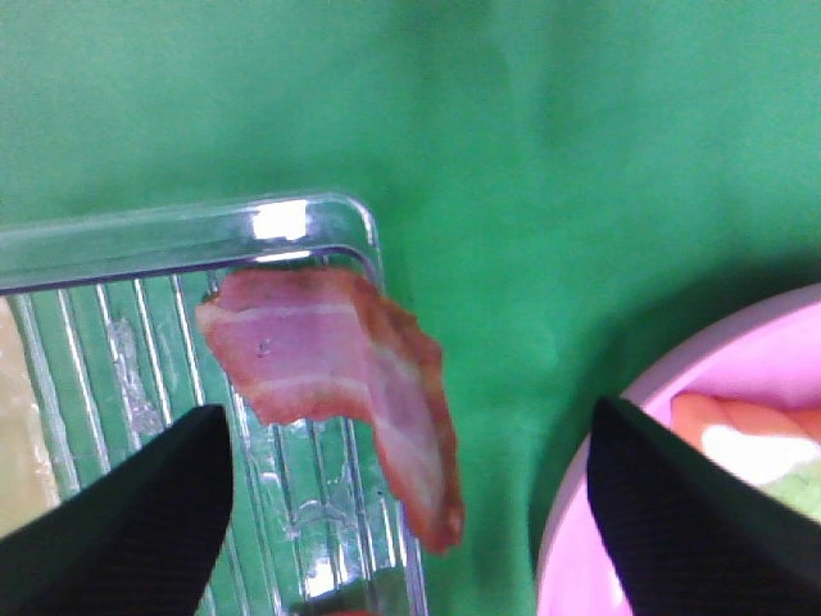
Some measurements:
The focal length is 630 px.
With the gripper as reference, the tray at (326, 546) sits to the left.
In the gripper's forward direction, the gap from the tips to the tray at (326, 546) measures 6.7 cm.
